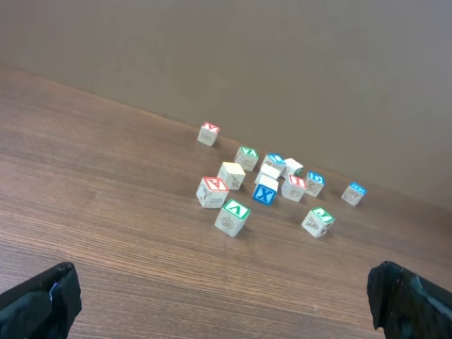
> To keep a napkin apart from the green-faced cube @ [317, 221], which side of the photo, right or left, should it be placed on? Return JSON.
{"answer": "left"}
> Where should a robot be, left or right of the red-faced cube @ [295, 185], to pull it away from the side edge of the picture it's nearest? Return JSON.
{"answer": "left"}
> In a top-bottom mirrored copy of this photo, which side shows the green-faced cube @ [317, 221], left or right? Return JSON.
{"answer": "right"}
